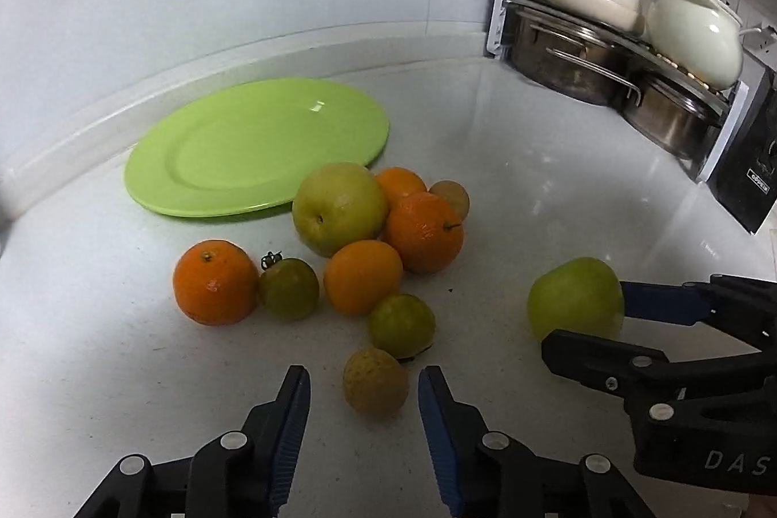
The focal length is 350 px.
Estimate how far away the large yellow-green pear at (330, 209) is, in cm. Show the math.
Actual size: about 4.7 cm
Endpoints: (294, 224), (381, 189)
Size in pixels = sqrt((381 - 294)^2 + (224 - 189)^2) = 94 px
Depth = focal length * actual size / size in pixels = 350 * 4.7 / 94 = 17.5 cm
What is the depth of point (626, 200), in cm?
24.6
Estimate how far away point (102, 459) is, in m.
0.116
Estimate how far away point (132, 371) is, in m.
0.146
